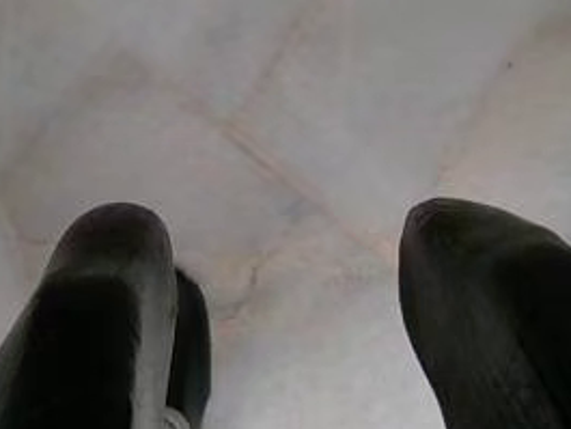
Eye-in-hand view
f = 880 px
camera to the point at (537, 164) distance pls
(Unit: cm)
About 65.3cm.
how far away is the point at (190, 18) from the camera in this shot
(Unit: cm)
About 64.0cm.
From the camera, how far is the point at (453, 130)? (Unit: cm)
About 64.9cm.
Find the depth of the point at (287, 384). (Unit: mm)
About 641mm.
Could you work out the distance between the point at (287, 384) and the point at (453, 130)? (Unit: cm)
About 22.1cm.
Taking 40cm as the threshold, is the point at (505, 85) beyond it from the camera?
Yes.
